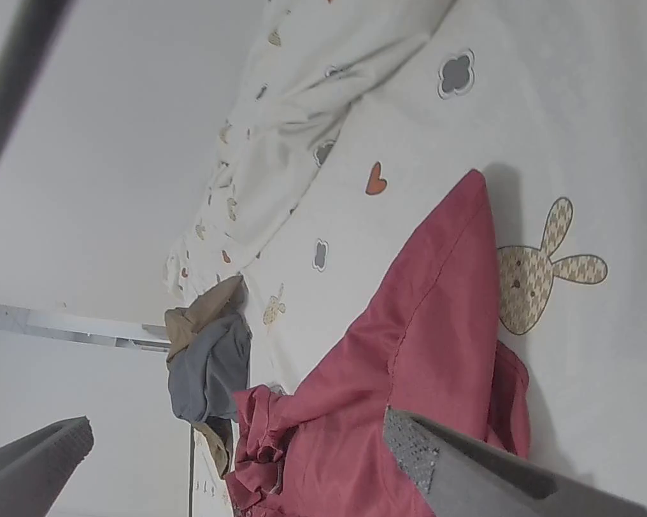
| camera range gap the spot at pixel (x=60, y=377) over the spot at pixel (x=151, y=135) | 59.0 inches |
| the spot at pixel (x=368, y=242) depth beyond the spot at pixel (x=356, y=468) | 3.3 inches |
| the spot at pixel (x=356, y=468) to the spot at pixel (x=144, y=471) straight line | 128.9 inches |
